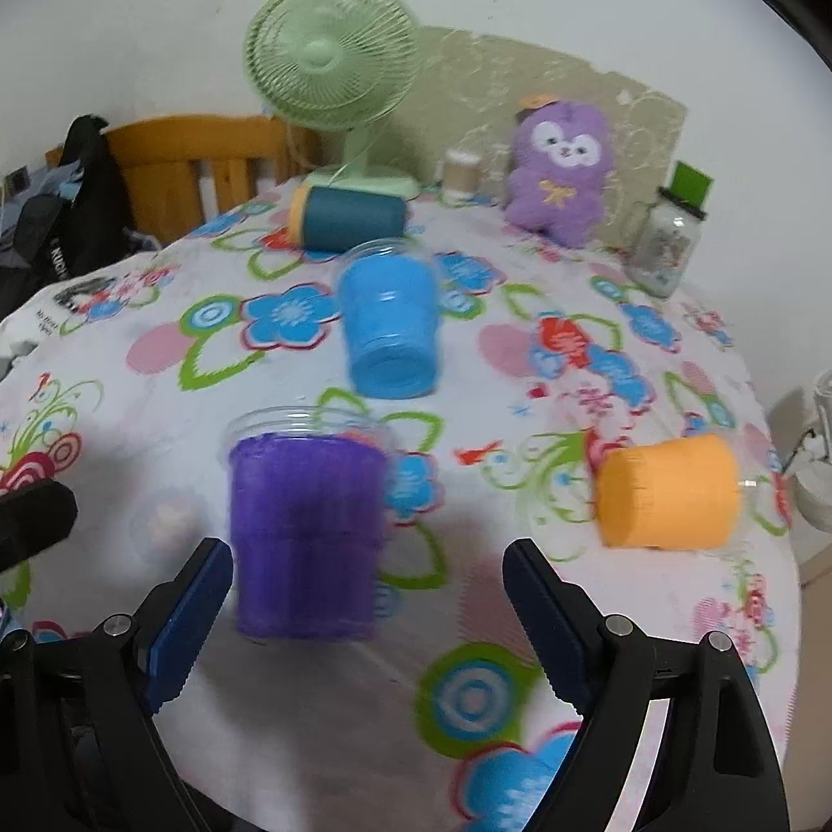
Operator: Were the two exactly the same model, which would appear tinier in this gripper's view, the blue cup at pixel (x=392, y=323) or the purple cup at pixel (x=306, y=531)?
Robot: The blue cup
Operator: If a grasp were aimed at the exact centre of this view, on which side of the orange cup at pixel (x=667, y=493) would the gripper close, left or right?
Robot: Left
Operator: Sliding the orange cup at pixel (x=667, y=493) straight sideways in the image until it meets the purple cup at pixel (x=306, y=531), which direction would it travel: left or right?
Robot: Left
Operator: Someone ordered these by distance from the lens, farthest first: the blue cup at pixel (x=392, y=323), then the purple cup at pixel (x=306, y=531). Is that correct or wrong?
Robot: Correct
